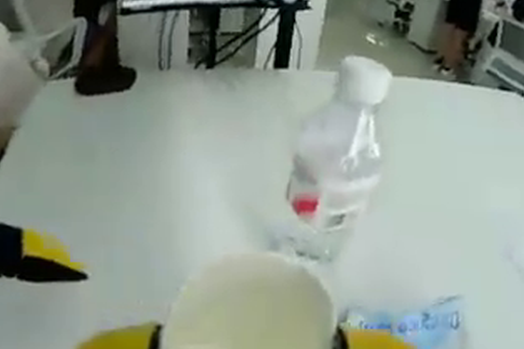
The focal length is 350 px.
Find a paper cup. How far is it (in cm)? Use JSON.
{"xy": [247, 334], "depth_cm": 11.0}
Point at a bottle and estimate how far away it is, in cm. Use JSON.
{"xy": [336, 159], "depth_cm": 21.1}
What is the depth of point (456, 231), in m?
0.342
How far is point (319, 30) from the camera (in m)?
1.994
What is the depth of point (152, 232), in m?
0.305
